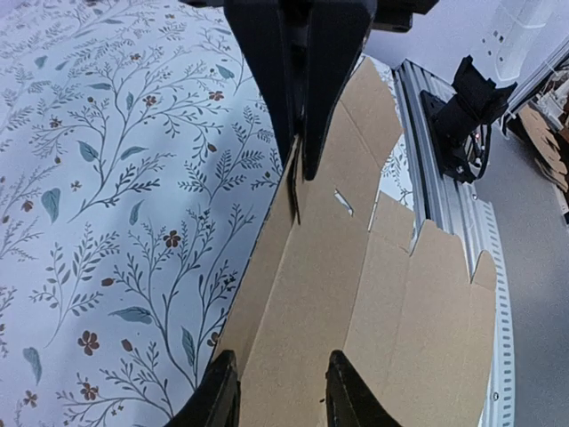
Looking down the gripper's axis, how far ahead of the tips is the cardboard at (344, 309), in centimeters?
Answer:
roughly 11.7 centimeters
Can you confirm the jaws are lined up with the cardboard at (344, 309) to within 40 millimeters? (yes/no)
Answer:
no
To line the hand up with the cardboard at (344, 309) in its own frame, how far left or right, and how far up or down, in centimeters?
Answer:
5.0 centimeters to the right, then 8.7 centimeters down
